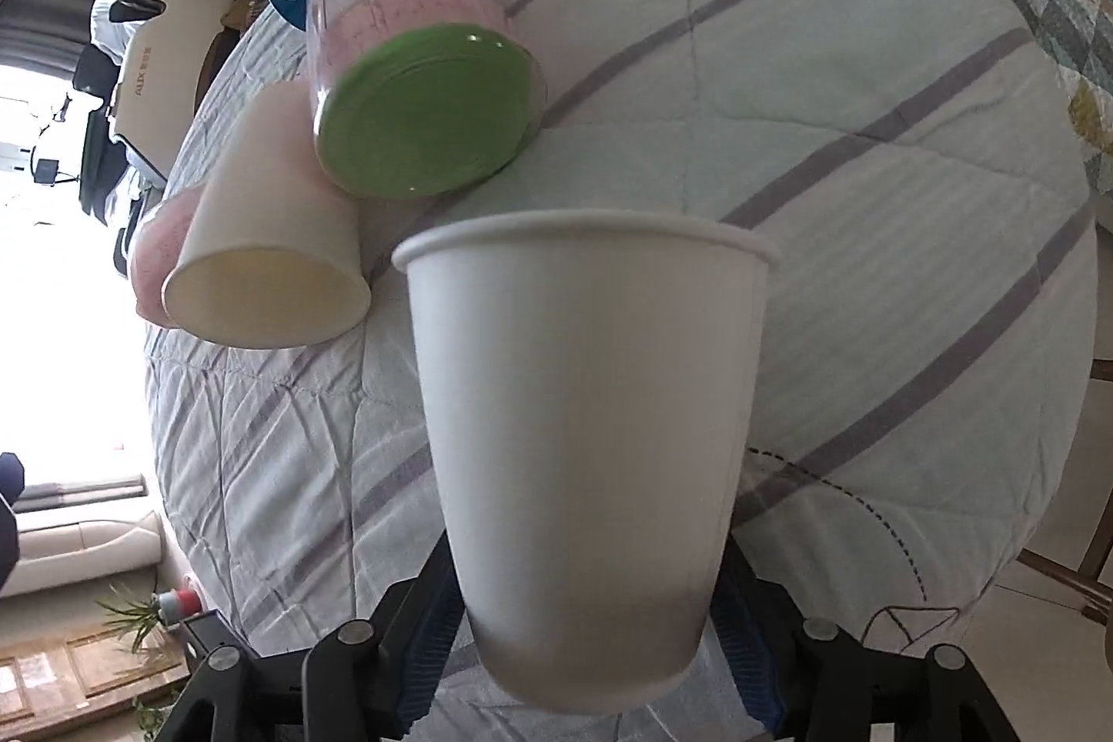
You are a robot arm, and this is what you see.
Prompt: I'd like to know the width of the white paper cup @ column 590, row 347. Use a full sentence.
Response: The width across the white paper cup @ column 590, row 347 works out to 0.056 m.

